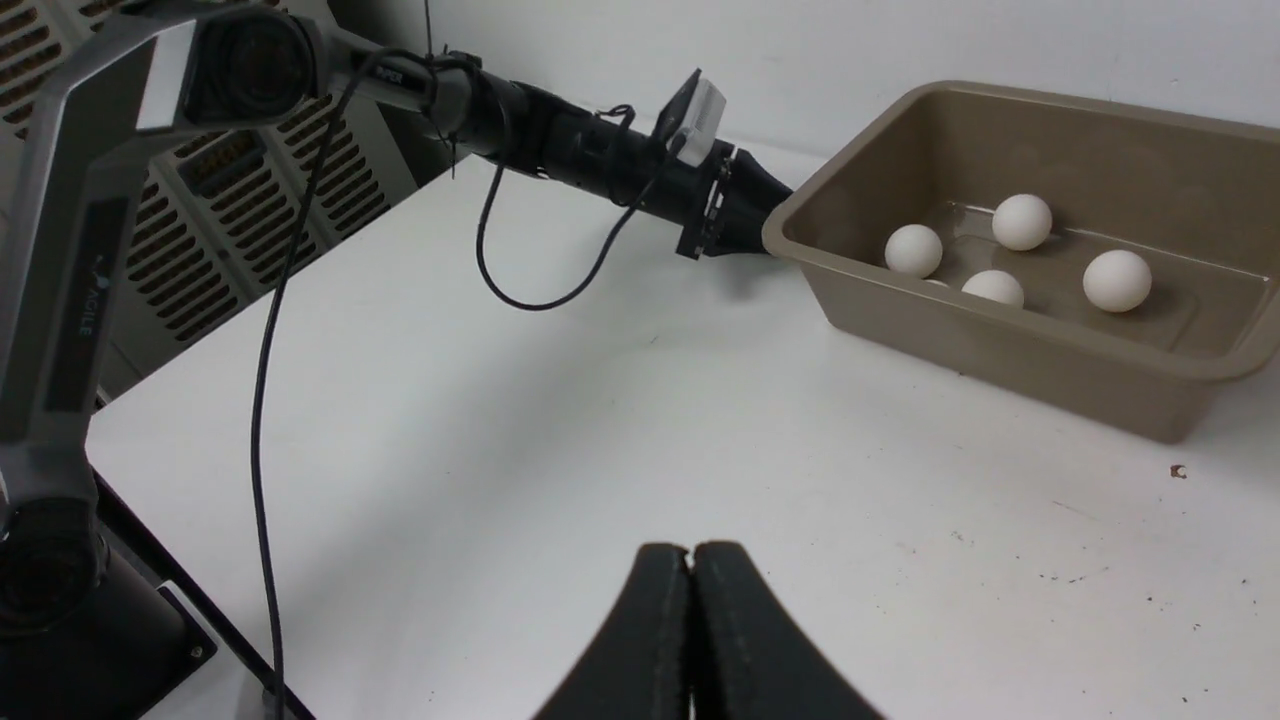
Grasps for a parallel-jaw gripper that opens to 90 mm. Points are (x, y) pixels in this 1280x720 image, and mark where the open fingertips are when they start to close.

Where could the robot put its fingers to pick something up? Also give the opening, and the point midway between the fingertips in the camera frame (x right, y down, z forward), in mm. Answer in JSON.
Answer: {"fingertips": [[1059, 286], [1175, 305]], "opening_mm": 70, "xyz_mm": [301, -53, 602]}

